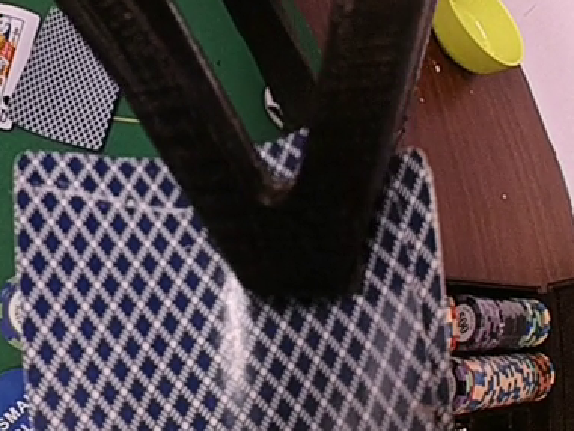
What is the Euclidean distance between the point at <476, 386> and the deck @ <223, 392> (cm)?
approx 29.8 centimeters
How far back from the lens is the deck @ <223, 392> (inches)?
The deck @ <223, 392> sits about 2.5 inches away.
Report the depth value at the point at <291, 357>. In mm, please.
Roughly 65 millimeters from the viewpoint.
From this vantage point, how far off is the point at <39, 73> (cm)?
It's about 27.0 centimeters away.
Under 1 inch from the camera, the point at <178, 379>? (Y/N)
N.
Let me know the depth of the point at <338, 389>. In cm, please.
6.4 centimeters or so.
